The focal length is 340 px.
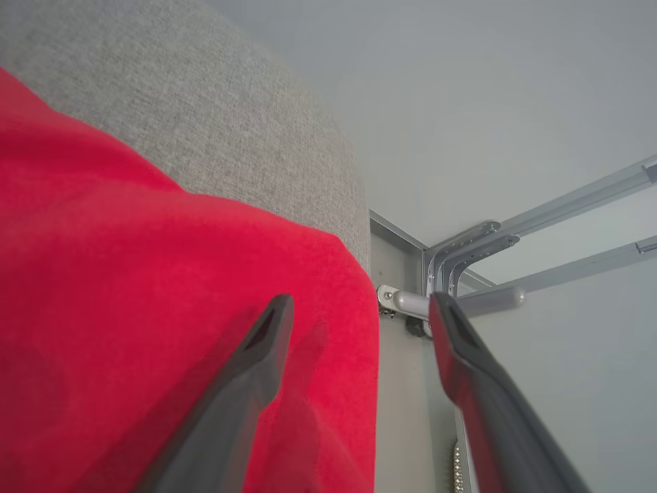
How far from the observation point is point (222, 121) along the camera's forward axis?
0.16m

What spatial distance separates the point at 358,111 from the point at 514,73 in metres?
0.20

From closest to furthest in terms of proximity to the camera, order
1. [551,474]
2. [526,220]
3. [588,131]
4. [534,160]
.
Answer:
[551,474] < [588,131] < [534,160] < [526,220]

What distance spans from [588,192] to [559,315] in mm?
204

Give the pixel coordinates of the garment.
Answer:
[88,274]

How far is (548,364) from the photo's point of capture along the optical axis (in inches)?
20.16

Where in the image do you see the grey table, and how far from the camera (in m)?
[192,103], 0.154 m

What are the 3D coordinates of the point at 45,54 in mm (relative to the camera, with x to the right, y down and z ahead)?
(-94, -64, 121)

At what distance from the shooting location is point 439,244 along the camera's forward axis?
0.71 meters

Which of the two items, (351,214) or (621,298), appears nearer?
(351,214)

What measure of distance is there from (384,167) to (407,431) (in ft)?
1.53

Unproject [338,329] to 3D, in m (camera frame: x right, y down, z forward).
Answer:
(0.004, 0.035, 0.138)

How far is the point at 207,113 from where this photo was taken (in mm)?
157

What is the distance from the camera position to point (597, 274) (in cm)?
51.2

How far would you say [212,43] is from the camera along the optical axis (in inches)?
7.05

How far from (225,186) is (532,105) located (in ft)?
1.46

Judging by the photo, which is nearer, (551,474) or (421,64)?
(551,474)

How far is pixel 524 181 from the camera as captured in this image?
53.0cm

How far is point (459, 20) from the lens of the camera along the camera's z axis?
14.66 inches
